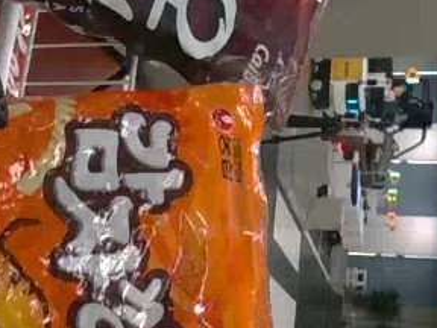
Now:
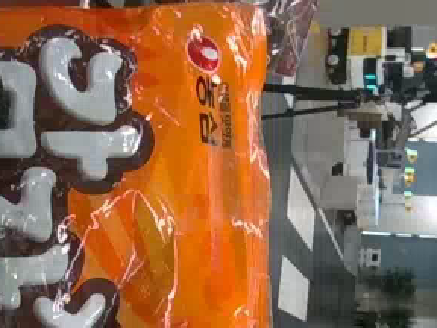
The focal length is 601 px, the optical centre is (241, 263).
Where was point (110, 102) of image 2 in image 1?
[164, 154]
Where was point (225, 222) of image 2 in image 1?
[238, 231]
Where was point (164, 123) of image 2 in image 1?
[199, 167]
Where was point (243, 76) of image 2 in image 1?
[248, 133]
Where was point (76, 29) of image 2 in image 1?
[141, 106]
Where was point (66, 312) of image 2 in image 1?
[137, 290]
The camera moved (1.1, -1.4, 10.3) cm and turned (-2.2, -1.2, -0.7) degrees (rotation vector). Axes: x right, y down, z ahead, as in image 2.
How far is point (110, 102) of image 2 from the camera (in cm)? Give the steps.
In image 1: (164, 154)
Lens distortion: small
Corrected for the turn = (164, 154) rotated by (2.2, 1.2, 0.7) degrees = (178, 129)
Parallax in x = 178 - 110 = 68 px
Pixels from centre = 178 - 241 = -63 px
Depth = (focal length * move right - pixels from centre * move ahead) / parallax = (601 * 1.1 - (-63) * 10.3) / 68 = (661.1 - (-648.9)) / 68 = 1310 / 68 = 19.3 cm
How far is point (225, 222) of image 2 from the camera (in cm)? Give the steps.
In image 1: (238, 231)
Lens distortion: small
Corrected for the turn = (238, 231) rotated by (2.2, 1.2, 0.7) degrees = (251, 208)
Parallax in x = 251 - 225 = 26 px
Pixels from centre = 251 - 241 = 10 px
Depth = (focal length * move right - pixels from centre * move ahead) / parallax = (601 * 1.1 - 10 * 10.3) / 26 = (661.1 - 103) / 26 = 558.1 / 26 = 21.5 cm
